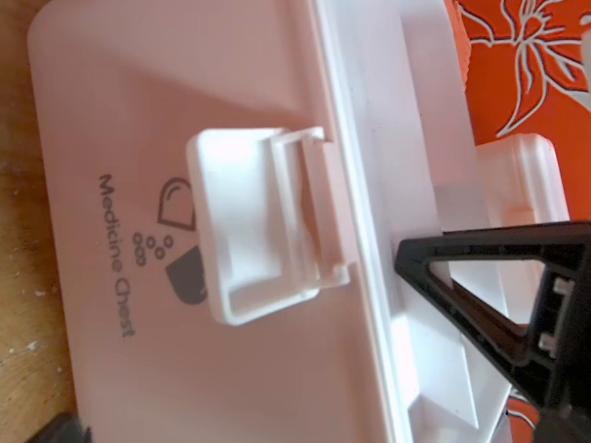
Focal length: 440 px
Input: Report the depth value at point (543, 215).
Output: 49 centimetres
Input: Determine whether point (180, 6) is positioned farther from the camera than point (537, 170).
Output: No
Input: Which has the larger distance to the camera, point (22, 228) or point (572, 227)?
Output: Point (22, 228)
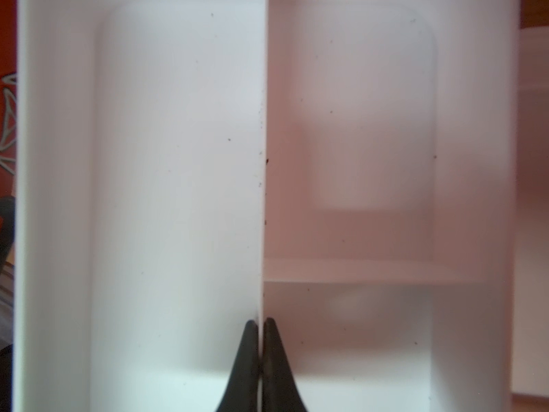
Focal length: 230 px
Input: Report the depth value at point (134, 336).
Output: 9 centimetres
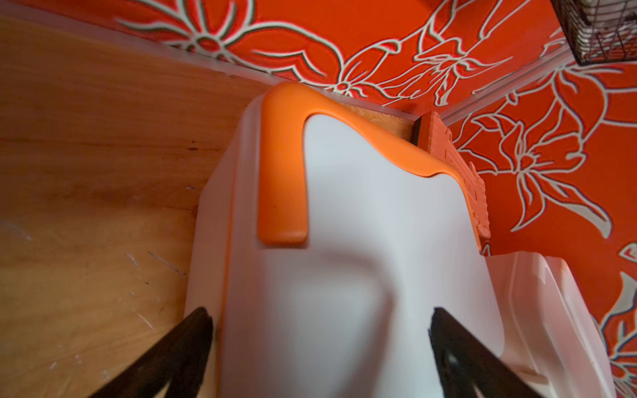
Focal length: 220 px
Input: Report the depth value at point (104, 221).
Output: 16 centimetres
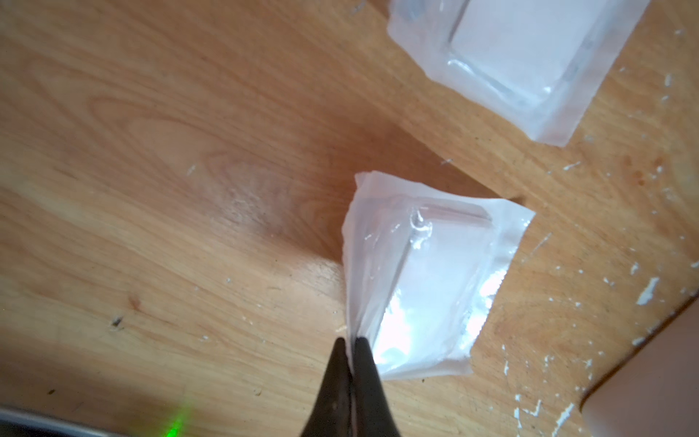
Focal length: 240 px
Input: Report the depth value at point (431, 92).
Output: 10 centimetres
